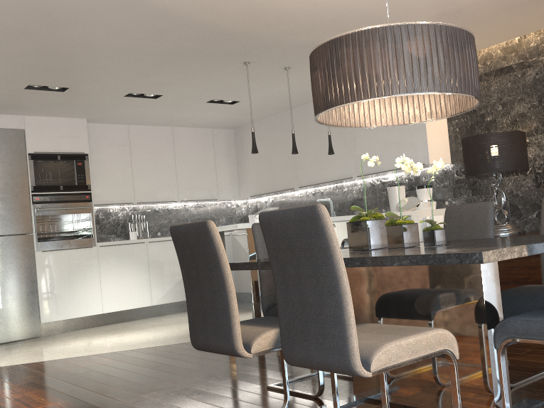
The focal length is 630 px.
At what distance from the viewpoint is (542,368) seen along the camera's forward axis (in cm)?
331

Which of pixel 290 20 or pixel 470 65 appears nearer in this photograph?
pixel 470 65

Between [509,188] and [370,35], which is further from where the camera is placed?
[509,188]

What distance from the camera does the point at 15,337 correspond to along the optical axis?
722 centimetres

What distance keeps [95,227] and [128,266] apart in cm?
80

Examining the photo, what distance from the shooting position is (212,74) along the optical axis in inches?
246

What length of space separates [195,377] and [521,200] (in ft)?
11.6

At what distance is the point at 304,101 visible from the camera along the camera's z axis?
305 inches

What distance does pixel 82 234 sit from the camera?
25.4 ft

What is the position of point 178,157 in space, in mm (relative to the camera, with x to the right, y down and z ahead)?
(-1255, -635, 8810)

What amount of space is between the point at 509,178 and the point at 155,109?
13.6 feet

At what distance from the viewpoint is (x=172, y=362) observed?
15.9ft

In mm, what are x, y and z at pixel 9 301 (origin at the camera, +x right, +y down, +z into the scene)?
(-2827, 1059, 7223)

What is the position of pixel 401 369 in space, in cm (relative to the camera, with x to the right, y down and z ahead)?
(61, 79, 292)

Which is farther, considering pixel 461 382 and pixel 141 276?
pixel 141 276

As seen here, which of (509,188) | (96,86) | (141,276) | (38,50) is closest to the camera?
(38,50)

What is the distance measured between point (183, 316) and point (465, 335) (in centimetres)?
566

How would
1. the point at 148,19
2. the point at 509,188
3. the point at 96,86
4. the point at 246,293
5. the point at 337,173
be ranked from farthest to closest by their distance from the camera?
the point at 246,293, the point at 337,173, the point at 96,86, the point at 509,188, the point at 148,19

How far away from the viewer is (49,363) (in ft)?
17.9

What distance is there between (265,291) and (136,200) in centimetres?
508

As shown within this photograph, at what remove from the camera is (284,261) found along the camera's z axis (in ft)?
7.12

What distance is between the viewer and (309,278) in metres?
2.08

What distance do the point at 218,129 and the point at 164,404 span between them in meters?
6.06
